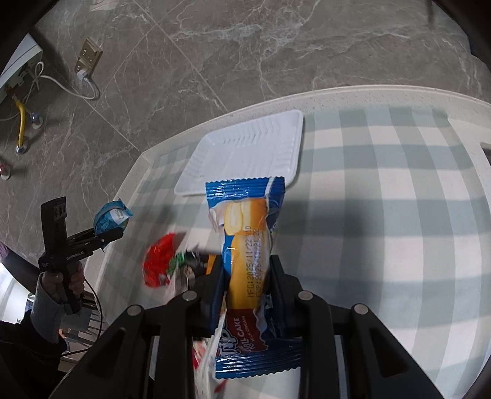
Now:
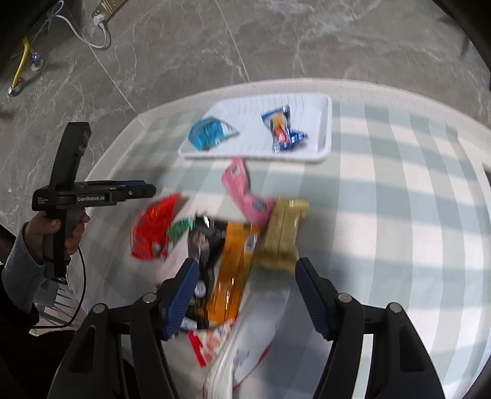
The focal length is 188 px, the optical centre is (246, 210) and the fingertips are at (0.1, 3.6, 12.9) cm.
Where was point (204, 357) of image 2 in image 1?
[197, 361]
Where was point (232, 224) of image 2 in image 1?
[213, 256]
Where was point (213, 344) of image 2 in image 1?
[201, 351]
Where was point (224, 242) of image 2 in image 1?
[206, 272]
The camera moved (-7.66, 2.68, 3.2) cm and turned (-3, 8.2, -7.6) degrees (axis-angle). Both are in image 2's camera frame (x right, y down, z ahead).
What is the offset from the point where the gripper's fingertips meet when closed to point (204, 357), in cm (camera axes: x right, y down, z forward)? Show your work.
Match in image 1: (197, 361)
Lens distortion: too large to triangulate
Depth ≈ 16.1 cm
Right of the camera ≈ -4.8 cm
Down from the camera ≈ 16.7 cm
Offset = (right, down, depth) - fingertips = (-4.8, 16.7, 16.1) - (0.1, 3.6, 12.9) = (-4.9, 13.1, 3.2) cm
Between the fingers? no
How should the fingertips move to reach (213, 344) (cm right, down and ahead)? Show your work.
Match in image 1: (201, 351)
Lens distortion: too large to triangulate
Depth ≈ 16.3 cm
Right of the camera ≈ -3.6 cm
Down from the camera ≈ 14.5 cm
Offset = (right, down, depth) - fingertips = (-3.6, 14.5, 16.3) - (0.1, 3.6, 12.9) = (-3.7, 10.9, 3.4) cm
Between the fingers? no
